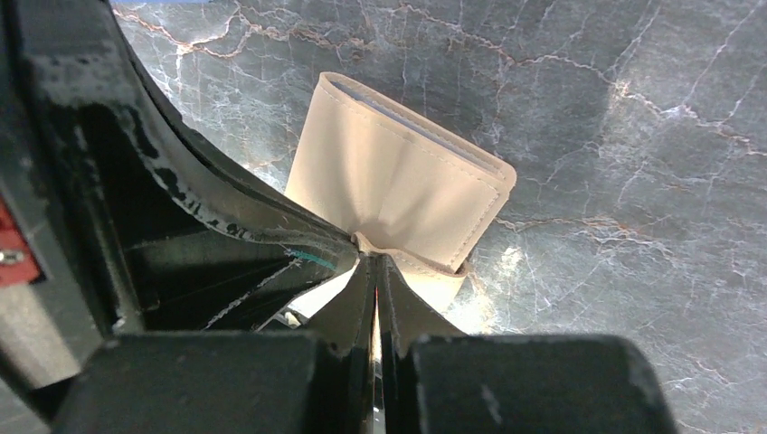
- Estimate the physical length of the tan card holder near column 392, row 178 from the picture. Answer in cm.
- close to 7.6 centimetres
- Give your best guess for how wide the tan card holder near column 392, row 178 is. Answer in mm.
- Something like 52 millimetres.
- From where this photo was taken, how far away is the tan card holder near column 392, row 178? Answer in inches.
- 5.4 inches.
